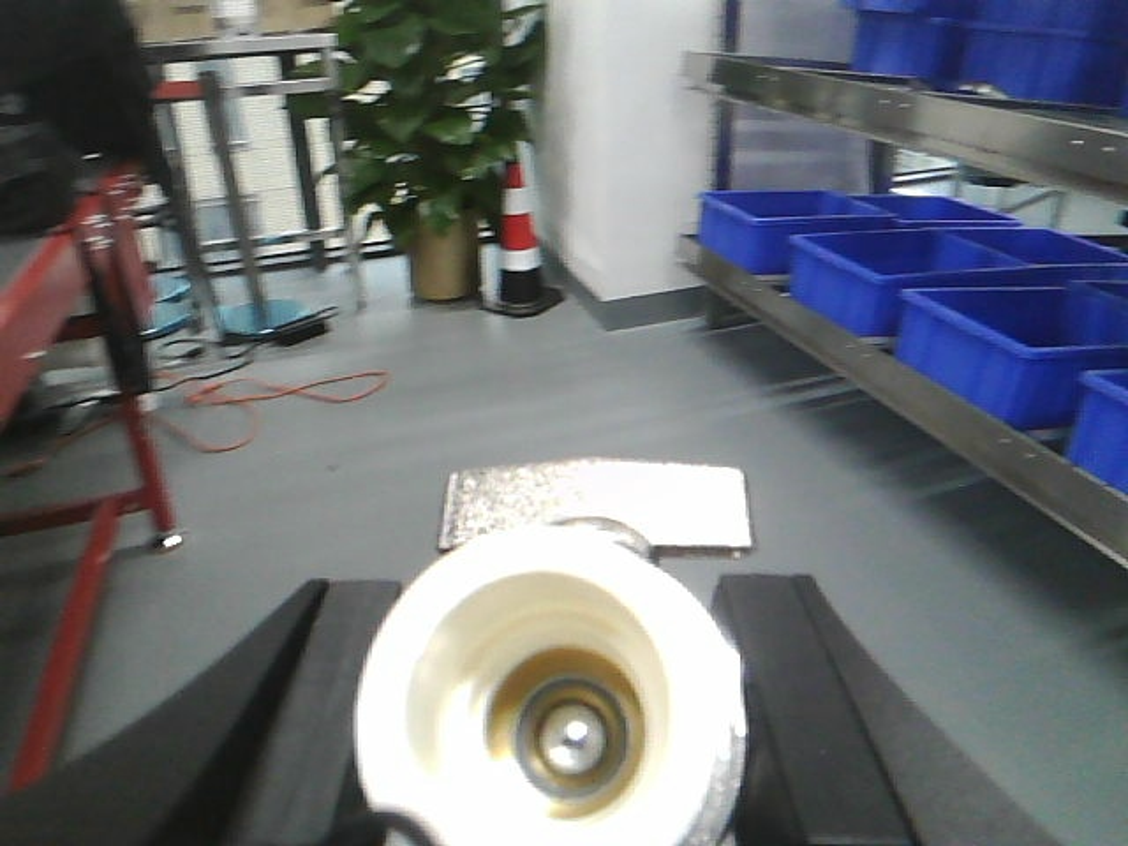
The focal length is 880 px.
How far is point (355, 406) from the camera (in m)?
2.387
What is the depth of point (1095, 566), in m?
1.760
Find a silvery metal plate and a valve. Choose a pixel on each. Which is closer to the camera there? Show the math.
Silvery metal plate: at (596, 506), depth ≈ 27.6 cm
Valve: at (550, 697), depth ≈ 11.0 cm
Compare the depths: 11.0 < 27.6
Closer: valve
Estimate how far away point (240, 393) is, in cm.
246.9
